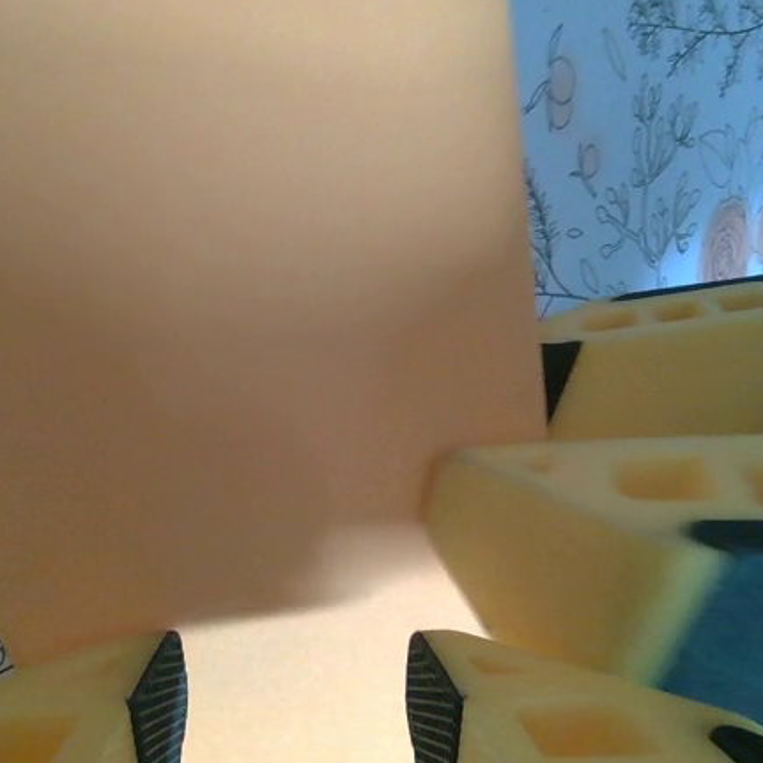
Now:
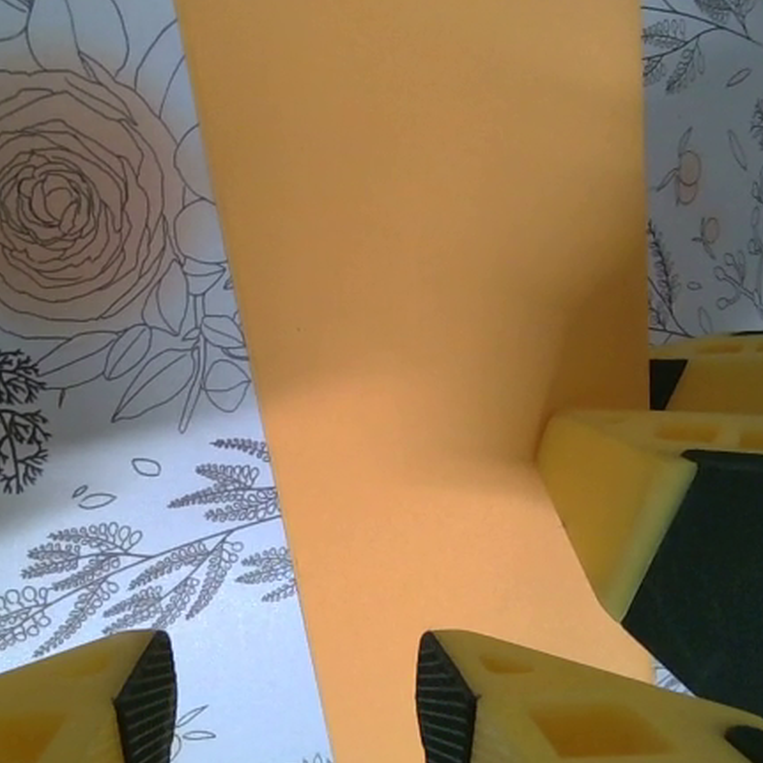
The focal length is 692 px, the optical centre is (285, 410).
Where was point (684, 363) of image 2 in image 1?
[577, 346]
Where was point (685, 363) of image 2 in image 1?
[580, 346]
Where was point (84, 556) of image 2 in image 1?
out of view
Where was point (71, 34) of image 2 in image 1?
out of view
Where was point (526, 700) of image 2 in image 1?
on the gripper
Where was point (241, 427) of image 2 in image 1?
out of view
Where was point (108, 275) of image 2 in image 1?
out of view
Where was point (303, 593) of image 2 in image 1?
hidden
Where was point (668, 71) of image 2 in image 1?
out of view
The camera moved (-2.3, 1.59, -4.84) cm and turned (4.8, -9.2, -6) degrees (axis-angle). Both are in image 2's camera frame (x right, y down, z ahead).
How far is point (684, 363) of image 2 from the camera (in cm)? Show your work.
In image 1: (577, 346)
Lens distortion: small
Corrected for the turn = (577, 346) rotated by (-4.8, 9.2, 6) degrees = (720, 441)
Shift in y = 441 - 363 = 78 px
Pixels from centre = 441 - 410 = 31 px
Depth = (focal length * move down - pixels from centre * move ahead) / shift = (692 * 1.59 - 31 * (-4.84)) / 78 = (1100.28 - (-150.04)) / 78 = 1250.32 / 78 = 16.0 cm
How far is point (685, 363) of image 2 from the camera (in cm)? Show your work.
In image 1: (580, 346)
Lens distortion: small
Corrected for the turn = (580, 346) rotated by (-4.8, 9.2, 6) degrees = (724, 441)
Shift in y = 441 - 363 = 78 px
Pixels from centre = 441 - 410 = 31 px
Depth = (focal length * move down - pixels from centre * move ahead) / shift = (692 * 1.59 - 31 * (-4.84)) / 78 = (1100.28 - (-150.04)) / 78 = 1250.32 / 78 = 16.0 cm
